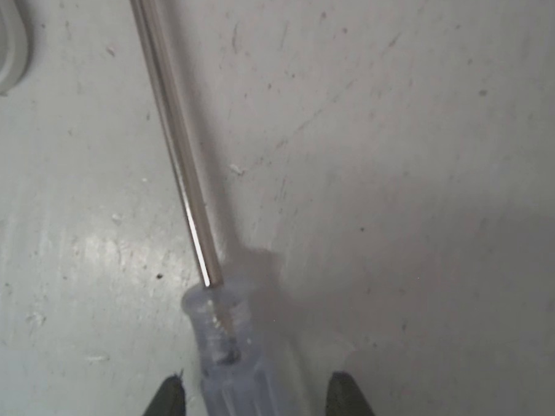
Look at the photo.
Query: Please tell me the depth of the spot at (259, 258) as seen from the camera.
Result: Roughly 9.5 centimeters.
Query: Quick one: depth of the spot at (518, 26)?
Result: Roughly 8.1 centimeters.
Query: Is the spot at (523, 183) more distant from the camera than 10 centimeters? Write 1 for yes and 0 for no.
Result: 0
Query: Is the spot at (285, 319) in excess of 7 centimeters from the lens? Write 1 for yes and 0 for no.
Result: 1
Query: Find the distance between the spot at (299, 273) and the camera.
Result: Roughly 9.5 centimeters.
Query: How far is the spot at (401, 159) from me, looking through this camera?
Result: Roughly 8.8 centimeters.
